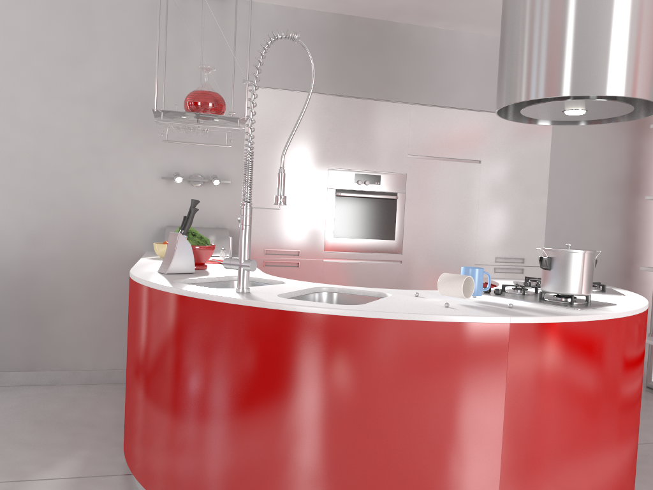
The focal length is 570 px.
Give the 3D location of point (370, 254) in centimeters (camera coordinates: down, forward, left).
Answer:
(7, 414, -32)

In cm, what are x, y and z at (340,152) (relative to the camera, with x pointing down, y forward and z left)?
(-66, 404, -10)

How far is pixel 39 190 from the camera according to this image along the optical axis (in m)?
3.57

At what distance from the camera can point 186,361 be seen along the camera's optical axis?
1.95 metres

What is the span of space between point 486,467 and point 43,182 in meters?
3.12

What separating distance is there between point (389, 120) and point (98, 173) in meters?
2.03

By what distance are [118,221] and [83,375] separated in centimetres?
103

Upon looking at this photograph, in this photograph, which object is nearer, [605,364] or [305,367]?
[305,367]

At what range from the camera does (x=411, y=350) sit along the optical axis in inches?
66.6

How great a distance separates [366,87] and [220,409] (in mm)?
2832

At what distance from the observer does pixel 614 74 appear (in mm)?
2062

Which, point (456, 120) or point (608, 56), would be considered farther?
point (456, 120)

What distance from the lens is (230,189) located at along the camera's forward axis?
386 centimetres

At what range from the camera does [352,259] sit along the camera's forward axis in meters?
4.12

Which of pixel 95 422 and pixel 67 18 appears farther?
pixel 67 18

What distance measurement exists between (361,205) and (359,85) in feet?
2.81

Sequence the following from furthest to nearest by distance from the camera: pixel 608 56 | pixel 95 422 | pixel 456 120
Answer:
pixel 456 120 > pixel 95 422 > pixel 608 56

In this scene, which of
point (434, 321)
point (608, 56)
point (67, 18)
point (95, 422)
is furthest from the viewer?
point (67, 18)

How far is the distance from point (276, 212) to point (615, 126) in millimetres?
2862

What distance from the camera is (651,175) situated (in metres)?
4.70

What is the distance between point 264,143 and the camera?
3.90 metres

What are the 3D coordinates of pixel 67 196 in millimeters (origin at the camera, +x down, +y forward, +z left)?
(-311, 3611, 1655)

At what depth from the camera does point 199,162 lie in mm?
3802
